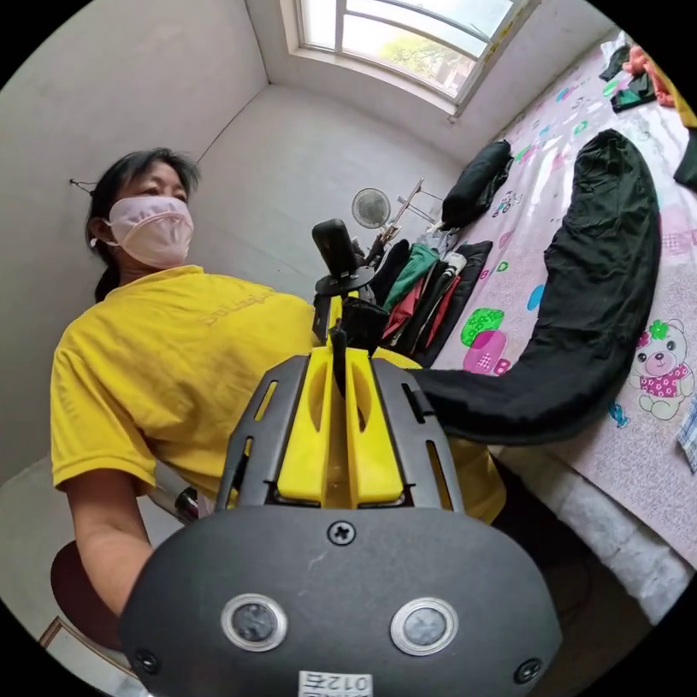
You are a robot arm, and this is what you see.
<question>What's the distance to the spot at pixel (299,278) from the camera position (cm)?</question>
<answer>250.6 cm</answer>
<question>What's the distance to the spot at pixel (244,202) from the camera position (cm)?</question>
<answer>228.4 cm</answer>
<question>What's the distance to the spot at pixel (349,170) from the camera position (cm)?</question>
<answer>229.1 cm</answer>
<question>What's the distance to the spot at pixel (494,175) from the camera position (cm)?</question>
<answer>114.2 cm</answer>
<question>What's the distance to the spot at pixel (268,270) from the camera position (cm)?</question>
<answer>248.1 cm</answer>
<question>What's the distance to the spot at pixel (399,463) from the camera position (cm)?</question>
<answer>6.7 cm</answer>
